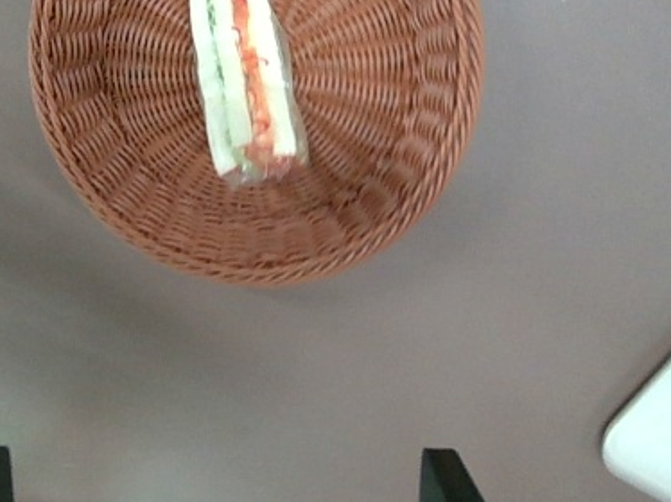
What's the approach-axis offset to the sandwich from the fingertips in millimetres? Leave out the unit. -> 264
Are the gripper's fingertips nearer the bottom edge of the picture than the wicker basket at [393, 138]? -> yes
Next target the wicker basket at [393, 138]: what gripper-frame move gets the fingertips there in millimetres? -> 100 right, 64 up and 348 forward
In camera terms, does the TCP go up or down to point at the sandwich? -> up
